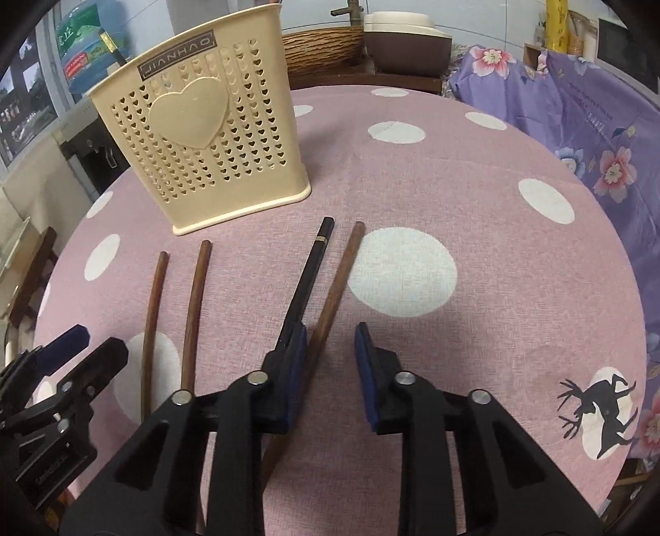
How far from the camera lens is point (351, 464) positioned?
0.300ft

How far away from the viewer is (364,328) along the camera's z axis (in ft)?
0.378

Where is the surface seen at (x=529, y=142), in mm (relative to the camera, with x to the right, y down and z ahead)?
(292, -181, 253)

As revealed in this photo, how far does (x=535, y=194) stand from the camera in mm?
184

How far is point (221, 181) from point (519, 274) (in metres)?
0.228

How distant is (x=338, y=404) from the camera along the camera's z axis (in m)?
0.111

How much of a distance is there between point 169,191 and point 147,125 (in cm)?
6.1

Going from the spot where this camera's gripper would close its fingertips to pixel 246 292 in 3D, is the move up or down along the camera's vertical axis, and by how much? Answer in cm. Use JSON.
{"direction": "up", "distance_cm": 2.0}

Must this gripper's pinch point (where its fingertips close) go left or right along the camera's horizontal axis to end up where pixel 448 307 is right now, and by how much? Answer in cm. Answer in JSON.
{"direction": "right", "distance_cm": 6.7}

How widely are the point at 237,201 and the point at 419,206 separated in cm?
14.6

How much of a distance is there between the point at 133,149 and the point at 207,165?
63 millimetres

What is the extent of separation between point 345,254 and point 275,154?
89 millimetres

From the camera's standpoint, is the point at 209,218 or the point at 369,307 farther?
the point at 209,218

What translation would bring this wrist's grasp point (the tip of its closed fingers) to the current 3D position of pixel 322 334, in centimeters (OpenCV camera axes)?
(-0.5, 0.0, 0.4)

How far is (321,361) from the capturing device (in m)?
0.125

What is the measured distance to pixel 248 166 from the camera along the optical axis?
0.171 meters

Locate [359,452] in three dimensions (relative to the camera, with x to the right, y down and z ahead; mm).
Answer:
(13, 87, 95)

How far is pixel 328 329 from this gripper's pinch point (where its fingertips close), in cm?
0.6

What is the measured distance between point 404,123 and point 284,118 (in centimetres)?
20.9

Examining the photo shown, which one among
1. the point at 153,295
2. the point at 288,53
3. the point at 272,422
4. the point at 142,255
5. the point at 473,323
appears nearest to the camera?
the point at 272,422

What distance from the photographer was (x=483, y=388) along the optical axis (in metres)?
0.103

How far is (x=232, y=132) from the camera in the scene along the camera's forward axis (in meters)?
0.146

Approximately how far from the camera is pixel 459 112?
1.029 ft

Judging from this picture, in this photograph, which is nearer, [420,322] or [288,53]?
[420,322]

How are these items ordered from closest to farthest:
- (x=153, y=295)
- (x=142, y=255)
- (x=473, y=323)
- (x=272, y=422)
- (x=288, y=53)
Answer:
(x=272, y=422)
(x=473, y=323)
(x=153, y=295)
(x=142, y=255)
(x=288, y=53)

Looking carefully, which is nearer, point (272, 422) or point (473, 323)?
point (272, 422)

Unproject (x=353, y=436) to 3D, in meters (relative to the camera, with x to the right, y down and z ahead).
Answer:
(0.011, 0.080, 0.100)
